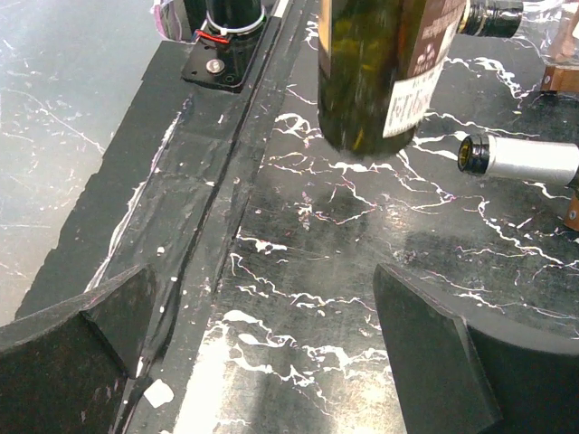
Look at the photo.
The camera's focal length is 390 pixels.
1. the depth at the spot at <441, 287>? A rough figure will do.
I'd say 0.32 m.
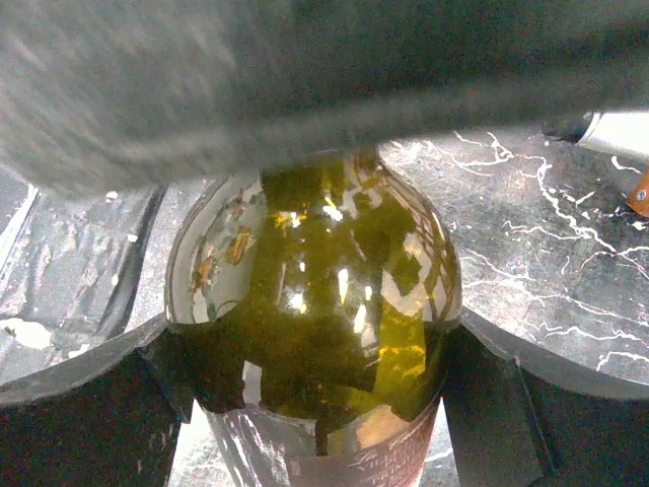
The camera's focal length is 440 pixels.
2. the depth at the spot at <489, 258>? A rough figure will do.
I'd say 0.29 m.
